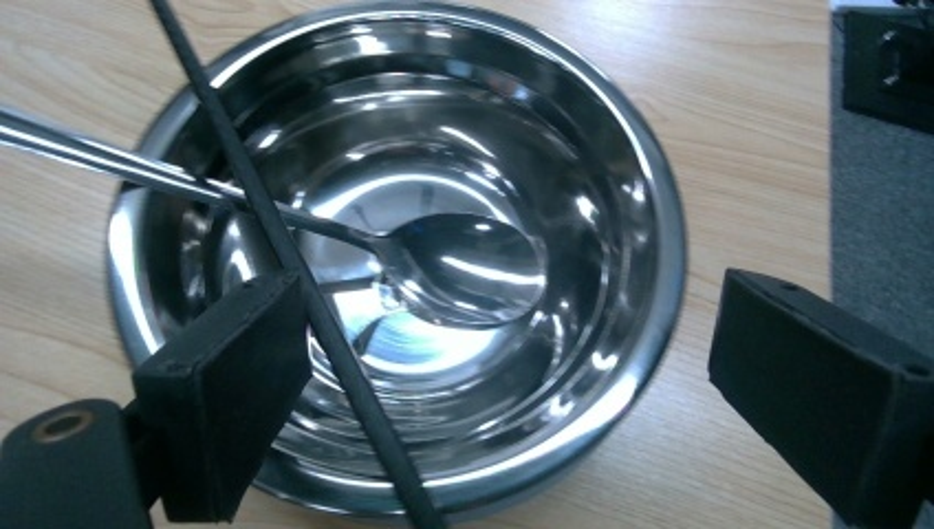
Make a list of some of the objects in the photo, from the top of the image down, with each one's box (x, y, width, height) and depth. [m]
1. shiny metal bowl: [110, 2, 575, 516], 0.157 m
2. metal spoon: [0, 108, 544, 220], 0.142 m

